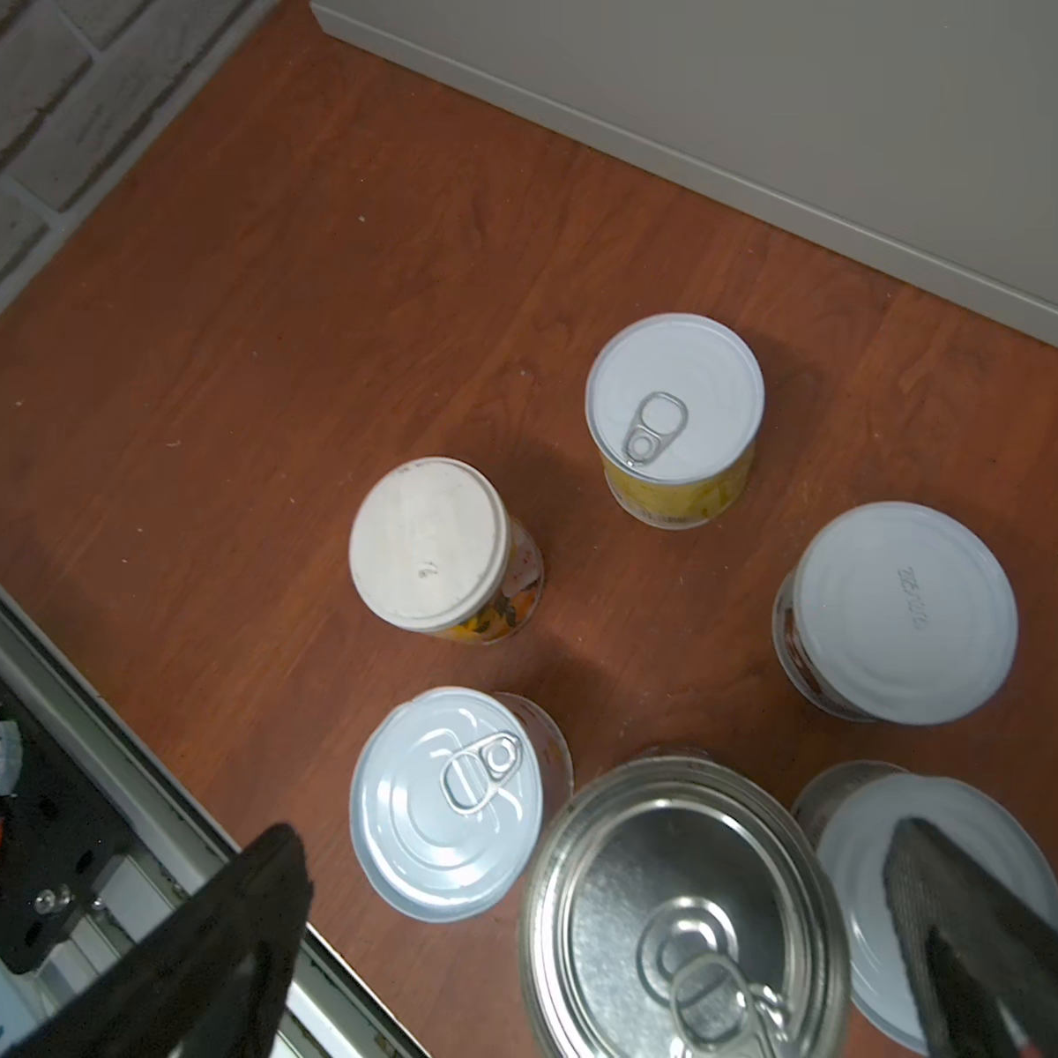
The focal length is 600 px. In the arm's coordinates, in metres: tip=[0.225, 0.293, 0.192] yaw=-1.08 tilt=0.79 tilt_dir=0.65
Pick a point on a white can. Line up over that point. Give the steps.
White can: at (897, 607)
Going straight down, the gripper lands at: (632, 797)
Offset right in the image ≈ 0.093 m
Offset up in the image ≈ 0.056 m
Image right, in the arm's axes = (cos(yaw), sin(yaw)) = (cos(-1.08), sin(-1.08)) = (0.471, -0.882)
Image up, in the arm's axes = (-sin(yaw), cos(yaw)) = (0.882, 0.471)
Move = offset right × image right + offset up × image up = 0.093 × (0.471, -0.882) + 0.056 × (0.882, 0.471) = (0.093, -0.056) m
Goal = tip + move = (0.225, 0.293) + (0.093, -0.056) = (0.318, 0.237) m
Length of the move = √(0.093² + (-0.056)²) = 0.109 m
Lined up before moving (within 0.02 m)? 0.109 ≥ 0.02, so no
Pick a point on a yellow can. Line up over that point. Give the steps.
Yellow can: at (673, 380)
Going straight down, the gripper lands at: (632, 797)
Offset right in the image ≈ 0.017 m
Offset up in the image ≈ 0.150 m
Image right, in the arm's axes = (cos(yaw), sin(yaw)) = (cos(-1.08), sin(-1.08)) = (0.471, -0.882)
Image up, in the arm's axes = (-sin(yaw), cos(yaw)) = (0.882, 0.471)
Move = offset right × image right + offset up × image up = 0.017 × (0.471, -0.882) + 0.150 × (0.882, 0.471) = (0.140, 0.056) m
Goal = tip + move = (0.225, 0.293) + (0.140, 0.056) = (0.365, 0.349) m
Length of the move = √(0.140² + 0.056²) = 0.151 m
Lined up before moving (within 0.02 m)? 0.151 ≥ 0.02, so no
